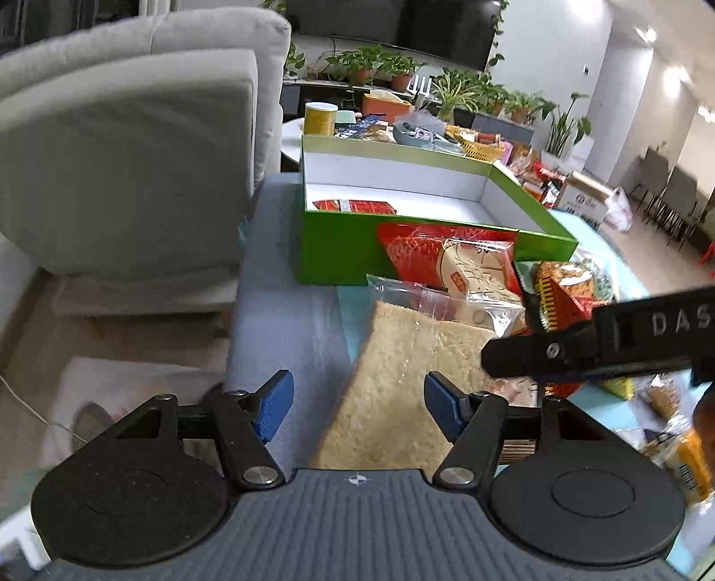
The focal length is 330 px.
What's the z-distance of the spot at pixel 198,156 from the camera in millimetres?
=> ~362 millimeters.
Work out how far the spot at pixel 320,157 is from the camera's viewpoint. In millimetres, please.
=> ~393 millimeters.
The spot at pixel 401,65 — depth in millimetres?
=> ~1963 millimeters.
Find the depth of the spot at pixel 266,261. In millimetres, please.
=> ~293 millimeters.
